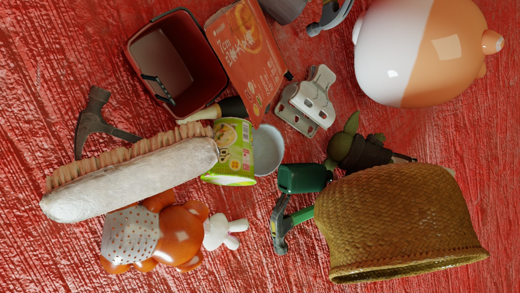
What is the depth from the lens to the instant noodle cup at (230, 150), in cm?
66.5
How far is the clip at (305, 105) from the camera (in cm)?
79.1
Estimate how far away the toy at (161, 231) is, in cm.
64.5
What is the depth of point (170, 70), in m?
0.497
